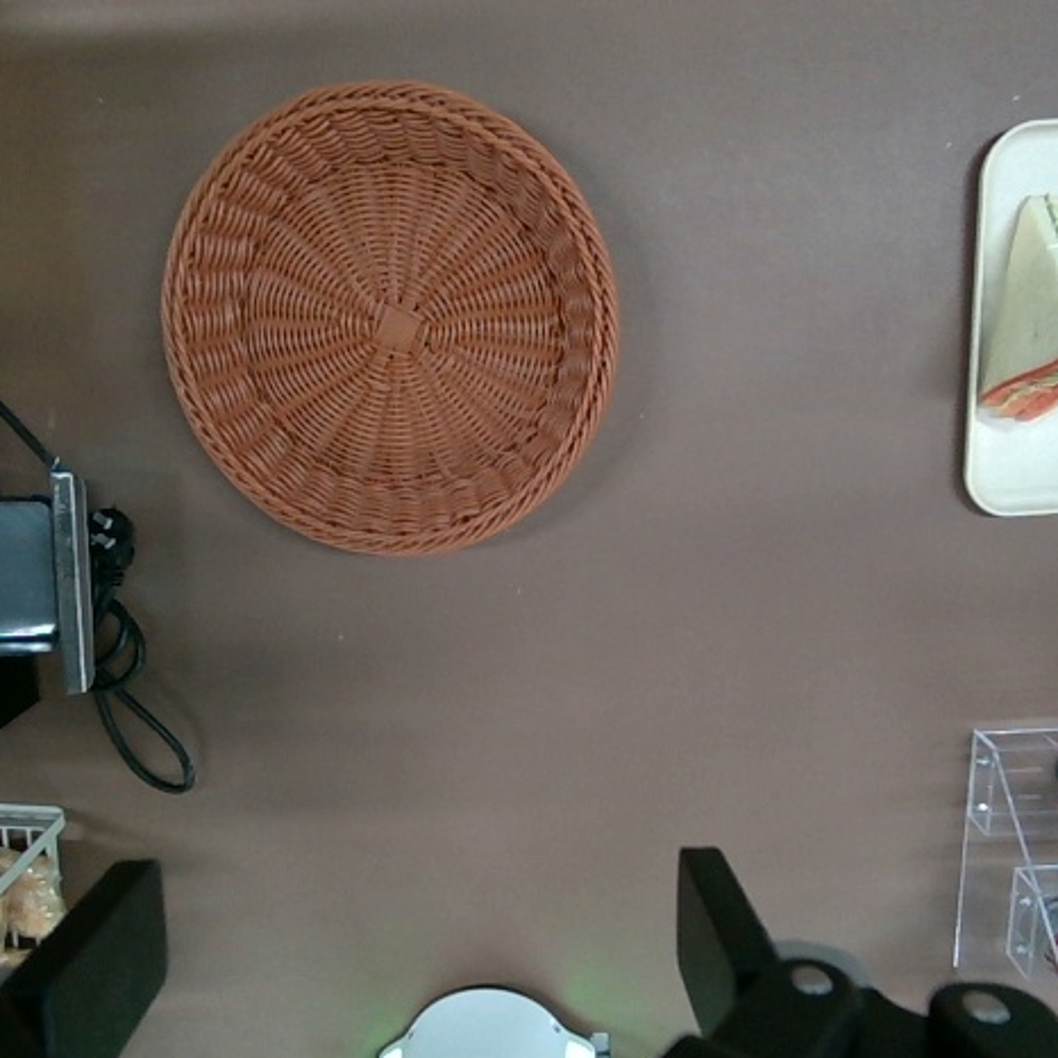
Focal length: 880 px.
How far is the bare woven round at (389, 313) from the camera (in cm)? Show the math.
True span ≈ 29.1 cm
Opposite edges: (389, 82), (389, 552)
Span in the image = 552 − 82 = 470 px
Distance = focal length × true span ÷ span in the image = 880 × 29.1 ÷ 470 = 54.5 cm
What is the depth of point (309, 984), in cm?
75.5
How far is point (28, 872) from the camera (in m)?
0.677
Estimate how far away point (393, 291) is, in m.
0.597
